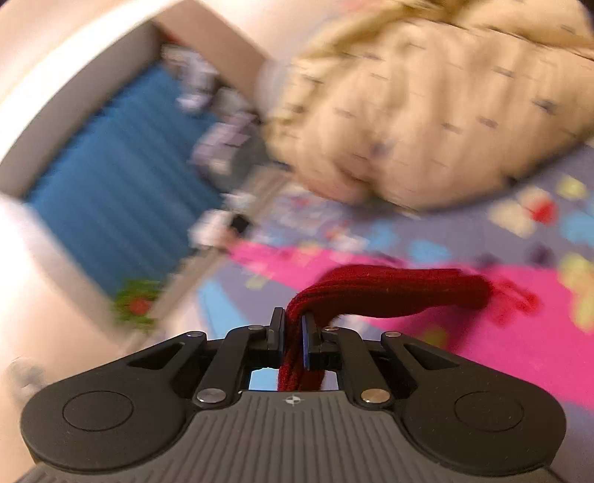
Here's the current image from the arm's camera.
In this photo, of point <500, 209> and point <103, 253>, the more distant one is point <103, 253>.
In this photo, of point <297, 205> and point <306, 161>, the more distant one is point <297, 205>.
In this photo, of point <128, 181> and point <181, 289>, the more distant one is point <128, 181>.
